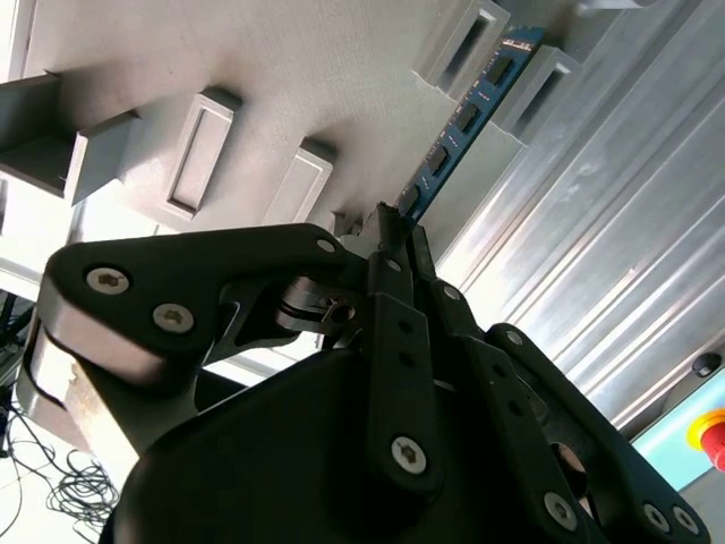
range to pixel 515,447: 3 inches
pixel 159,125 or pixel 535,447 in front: Pixel 535,447
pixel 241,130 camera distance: 8 inches
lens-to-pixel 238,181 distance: 9 inches
